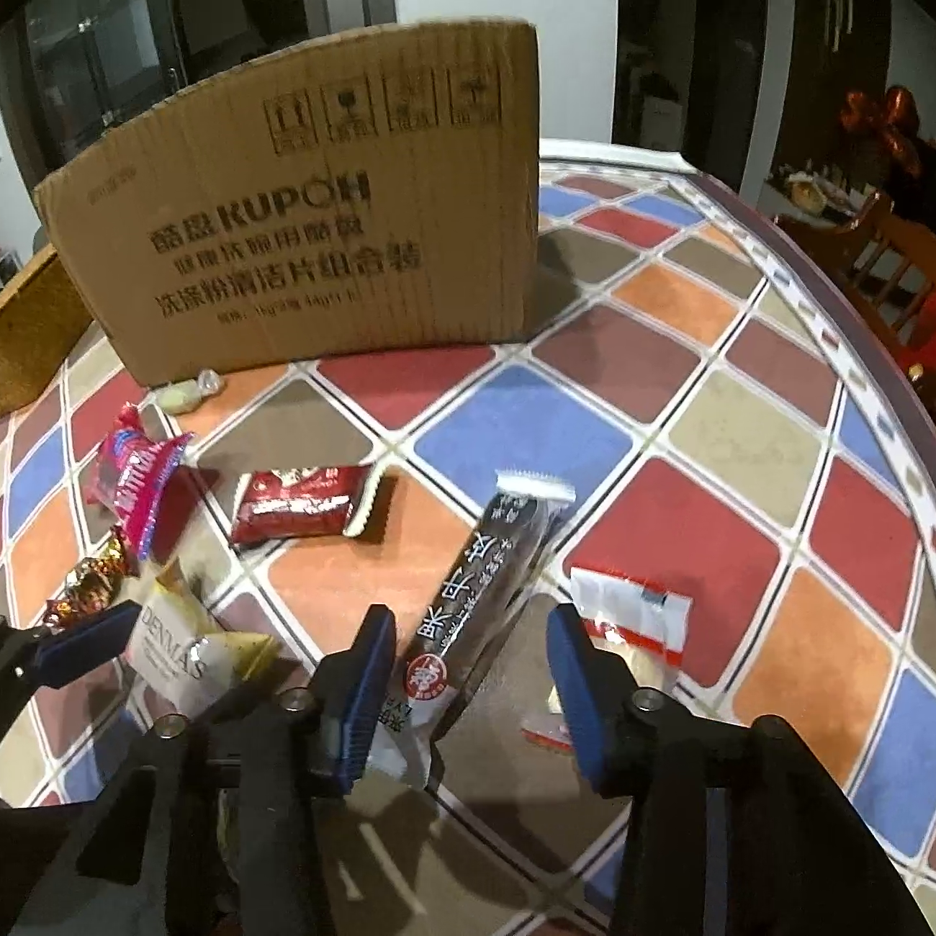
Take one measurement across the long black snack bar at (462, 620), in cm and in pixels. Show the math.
True size ≈ 2.0 cm
Endpoints: (429, 603), (491, 636)
Apparent size = √((491 - 429)² + (636 - 603)²) = 70 px
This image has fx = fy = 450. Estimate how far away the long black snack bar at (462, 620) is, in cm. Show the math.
Distance from the camera = focal length · true size / apparent size = 450 · 2.0 / 70 = 12.9 cm
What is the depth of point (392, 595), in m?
0.144
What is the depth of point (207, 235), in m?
0.137
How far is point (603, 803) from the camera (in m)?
0.104
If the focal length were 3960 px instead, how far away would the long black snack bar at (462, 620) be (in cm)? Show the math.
Distance from the camera = focal length · true size / apparent size = 3960 · 2.0 / 70 = 113.1 cm
